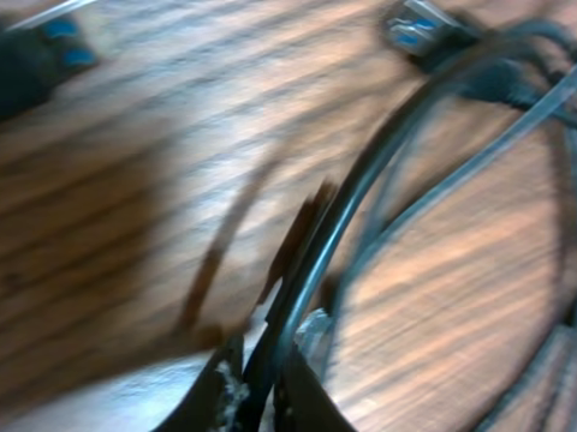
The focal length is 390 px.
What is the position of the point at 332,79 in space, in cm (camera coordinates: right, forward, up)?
(1.1, 10.1, 3.5)

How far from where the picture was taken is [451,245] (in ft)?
0.429

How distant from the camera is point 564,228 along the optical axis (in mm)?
156

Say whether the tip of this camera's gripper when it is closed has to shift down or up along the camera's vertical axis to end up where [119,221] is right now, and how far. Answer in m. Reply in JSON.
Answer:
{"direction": "up", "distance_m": 0.033}

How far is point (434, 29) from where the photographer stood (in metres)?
0.103

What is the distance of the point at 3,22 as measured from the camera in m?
0.069

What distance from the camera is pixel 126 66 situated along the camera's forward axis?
0.080 metres

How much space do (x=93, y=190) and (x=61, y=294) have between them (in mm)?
24

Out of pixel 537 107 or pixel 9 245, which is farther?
pixel 537 107

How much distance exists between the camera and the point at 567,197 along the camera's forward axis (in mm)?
153

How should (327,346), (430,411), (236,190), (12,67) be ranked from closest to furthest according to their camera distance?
(12,67), (236,190), (327,346), (430,411)

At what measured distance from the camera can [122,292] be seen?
87 millimetres

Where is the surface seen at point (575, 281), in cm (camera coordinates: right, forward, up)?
(11.7, 16.5, -2.7)

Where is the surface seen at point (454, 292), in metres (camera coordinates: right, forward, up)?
(0.056, 0.136, -0.026)

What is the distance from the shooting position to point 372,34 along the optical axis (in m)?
0.104

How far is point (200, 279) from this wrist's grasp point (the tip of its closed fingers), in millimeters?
24

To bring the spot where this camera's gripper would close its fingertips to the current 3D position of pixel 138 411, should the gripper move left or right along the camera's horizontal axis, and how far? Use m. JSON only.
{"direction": "left", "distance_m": 0.030}

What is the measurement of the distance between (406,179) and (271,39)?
5.6cm

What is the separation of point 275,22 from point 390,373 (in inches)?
4.35

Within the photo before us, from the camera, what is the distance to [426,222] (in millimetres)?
124

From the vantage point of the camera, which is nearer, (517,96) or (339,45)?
(339,45)

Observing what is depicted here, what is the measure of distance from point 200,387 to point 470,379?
121 millimetres

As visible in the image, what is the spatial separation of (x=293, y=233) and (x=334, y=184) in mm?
18

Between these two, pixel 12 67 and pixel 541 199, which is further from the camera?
pixel 541 199

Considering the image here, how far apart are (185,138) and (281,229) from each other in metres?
0.034

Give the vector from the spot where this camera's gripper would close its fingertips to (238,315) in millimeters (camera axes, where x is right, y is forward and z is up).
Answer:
(-6, 7, 8)

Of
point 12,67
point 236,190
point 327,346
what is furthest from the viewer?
point 327,346
